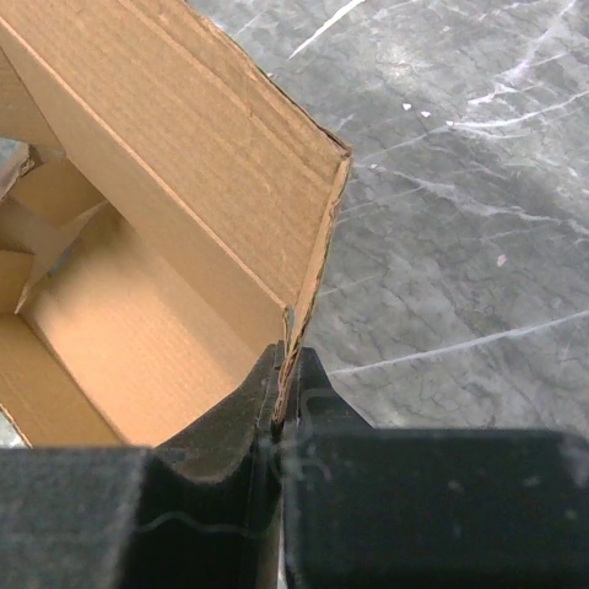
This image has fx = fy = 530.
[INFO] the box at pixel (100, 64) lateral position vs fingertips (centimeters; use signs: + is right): -5.8
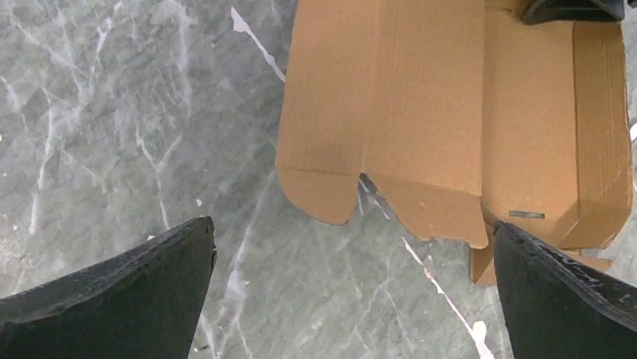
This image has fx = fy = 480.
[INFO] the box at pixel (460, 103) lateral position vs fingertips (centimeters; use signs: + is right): 6.3
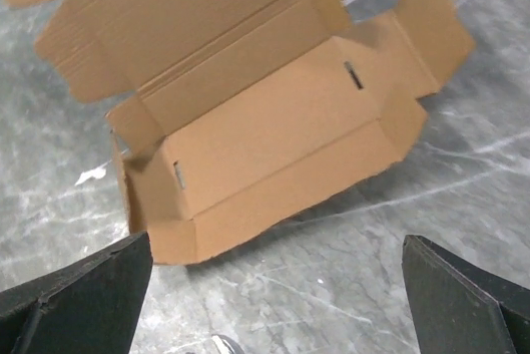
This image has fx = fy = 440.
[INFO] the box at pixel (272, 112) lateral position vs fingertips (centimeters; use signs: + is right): -1.4
